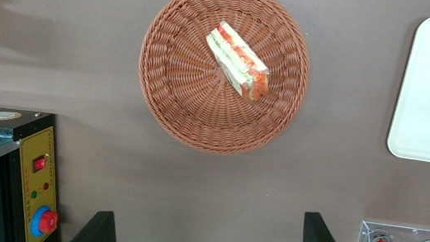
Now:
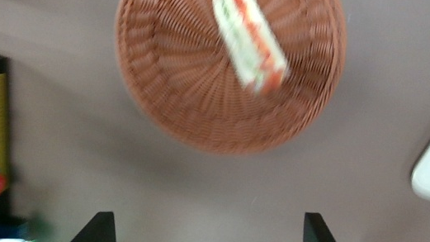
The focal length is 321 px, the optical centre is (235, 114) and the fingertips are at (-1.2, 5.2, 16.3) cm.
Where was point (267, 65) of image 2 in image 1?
[253, 69]
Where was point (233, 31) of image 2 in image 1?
[225, 54]
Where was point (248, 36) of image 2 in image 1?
[237, 54]
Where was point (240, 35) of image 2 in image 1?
[230, 55]
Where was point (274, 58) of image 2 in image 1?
[257, 64]
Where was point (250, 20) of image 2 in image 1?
[236, 44]
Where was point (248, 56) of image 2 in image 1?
[238, 67]
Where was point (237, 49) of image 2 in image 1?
[230, 64]
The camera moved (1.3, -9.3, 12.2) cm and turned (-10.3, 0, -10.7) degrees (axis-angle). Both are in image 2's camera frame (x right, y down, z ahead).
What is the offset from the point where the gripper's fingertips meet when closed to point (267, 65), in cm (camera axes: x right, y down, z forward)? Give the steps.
Match in image 1: (253, 69)
Lens distortion: small
Corrected for the turn = (253, 69) rotated by (10.3, 0, 10.7) degrees = (268, 13)
Disparity in y = 13 - 65 = -52 px
Pixels from centre = 13 - 114 = -101 px
Depth = (focal length · move down - pixels from centre · move ahead) / disparity = (321 · (-9.3) - (-101) · 12.2) / (-52) = (-2985.3 - (-1232.2)) / (-52) = -1753.1 / (-52) = 33.7 cm
Right of the camera = (x - centre x) · depth / focal length = (267 - 235) · 33.7 / 321 = 3.4 cm
Down from the camera = (y - centre y) · depth / focal length = (65 - 114) · 33.7 / 321 = -5.1 cm
From the fingertips = (right, down, depth) - fingertips = (3.4, -5.1, 33.7) - (-1.2, 5.2, 16.3) = (4.6, -10.3, 17.4) cm
Between the fingers? no
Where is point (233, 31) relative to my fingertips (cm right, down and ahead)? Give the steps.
Match in image 1: (225, 54)
Lens distortion: small
Corrected for the turn = (225, 54) rotated by (10.3, 0, 10.7) degrees = (242, -9)
Disparity in y = -9 - 31 = -40 px
Pixels from centre = -9 - 114 = -123 px
Depth = (focal length · move down - pixels from centre · move ahead) / disparity = (321 · (-9.3) - (-123) · 12.2) / (-40) = (-2985.3 - (-1500.6)) / (-40) = -1484.7 / (-40) = 37.1 cm
Right of the camera = (x - centre x) · depth / focal length = (233 - 235) · 37.1 / 321 = -0.2 cm
Down from the camera = (y - centre y) · depth / focal length = (31 - 114) · 37.1 / 321 = -9.6 cm
From the fingertips = (right, down, depth) - fingertips = (-0.2, -9.6, 37.1) - (-1.2, 5.2, 16.3) = (1.0, -14.8, 20.8) cm
Between the fingers? no
